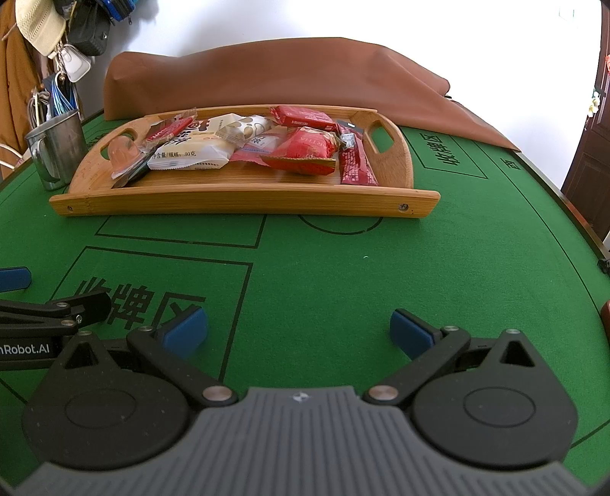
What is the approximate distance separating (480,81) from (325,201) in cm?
96.4

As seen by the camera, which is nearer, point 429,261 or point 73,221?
point 429,261

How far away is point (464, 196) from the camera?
0.885ft

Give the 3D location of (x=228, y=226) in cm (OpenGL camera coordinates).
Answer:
(-5.7, 1.3, -22.1)

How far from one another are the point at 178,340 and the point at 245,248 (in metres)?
0.11

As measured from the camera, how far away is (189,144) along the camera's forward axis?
249 mm

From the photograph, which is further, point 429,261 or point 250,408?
point 429,261

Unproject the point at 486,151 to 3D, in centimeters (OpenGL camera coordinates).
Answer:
(30.9, 15.1, -38.2)

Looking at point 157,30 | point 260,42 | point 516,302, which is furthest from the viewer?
point 157,30

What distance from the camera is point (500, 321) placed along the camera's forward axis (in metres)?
0.15

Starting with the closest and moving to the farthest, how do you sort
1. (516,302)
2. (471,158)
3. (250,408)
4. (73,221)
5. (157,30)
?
(250,408)
(516,302)
(73,221)
(471,158)
(157,30)

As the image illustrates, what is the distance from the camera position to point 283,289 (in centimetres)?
17.8

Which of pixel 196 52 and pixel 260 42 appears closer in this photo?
pixel 260 42

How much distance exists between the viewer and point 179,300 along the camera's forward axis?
167 mm

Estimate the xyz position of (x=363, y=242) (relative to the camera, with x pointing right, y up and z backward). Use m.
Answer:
(0.048, 0.000, -0.211)

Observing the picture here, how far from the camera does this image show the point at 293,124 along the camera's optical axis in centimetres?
29.3

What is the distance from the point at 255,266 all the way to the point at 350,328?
0.247ft

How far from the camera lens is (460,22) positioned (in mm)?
612

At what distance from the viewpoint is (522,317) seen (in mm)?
155

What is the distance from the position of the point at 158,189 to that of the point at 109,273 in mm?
80

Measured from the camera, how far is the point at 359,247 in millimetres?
207

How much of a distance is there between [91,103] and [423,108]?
1.32 metres
